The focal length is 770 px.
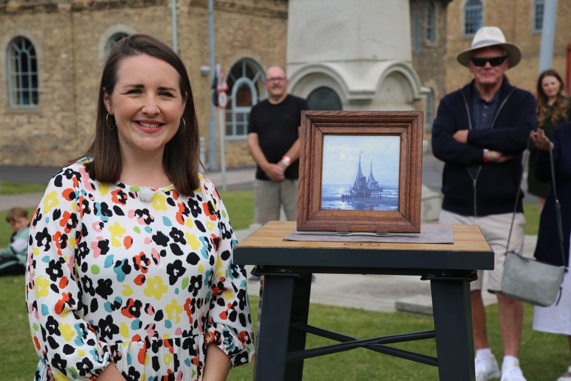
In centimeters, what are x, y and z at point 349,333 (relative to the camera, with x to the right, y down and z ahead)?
(48, 107, 578)

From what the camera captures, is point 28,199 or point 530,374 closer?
point 530,374

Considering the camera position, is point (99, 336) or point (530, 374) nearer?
point (99, 336)

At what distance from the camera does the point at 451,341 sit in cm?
220

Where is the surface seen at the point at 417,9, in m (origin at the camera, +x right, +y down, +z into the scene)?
(6.39, -8.80, 37.41)

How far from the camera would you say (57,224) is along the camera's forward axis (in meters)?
2.10

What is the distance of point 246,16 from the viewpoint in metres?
27.4

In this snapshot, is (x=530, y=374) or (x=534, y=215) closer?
(x=530, y=374)

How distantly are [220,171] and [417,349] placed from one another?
65.7 feet

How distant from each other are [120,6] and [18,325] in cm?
2166

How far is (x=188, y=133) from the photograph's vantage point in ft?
8.34

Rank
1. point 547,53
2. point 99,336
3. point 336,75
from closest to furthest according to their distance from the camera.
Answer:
point 99,336, point 336,75, point 547,53

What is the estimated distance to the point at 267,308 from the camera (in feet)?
7.57

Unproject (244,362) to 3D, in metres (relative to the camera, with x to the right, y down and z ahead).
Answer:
(-0.13, 0.55, 2.46)

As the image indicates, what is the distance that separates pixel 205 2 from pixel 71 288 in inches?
964

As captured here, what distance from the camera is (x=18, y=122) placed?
28219 mm

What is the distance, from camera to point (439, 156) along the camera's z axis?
15.9 ft

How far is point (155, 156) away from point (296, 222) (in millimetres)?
528

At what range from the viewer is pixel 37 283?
2088 millimetres

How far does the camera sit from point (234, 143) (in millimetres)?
27469

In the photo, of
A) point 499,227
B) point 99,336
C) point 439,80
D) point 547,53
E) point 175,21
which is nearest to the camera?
point 99,336

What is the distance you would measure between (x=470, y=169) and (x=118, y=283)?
10.1ft

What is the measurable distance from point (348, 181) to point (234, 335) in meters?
0.61
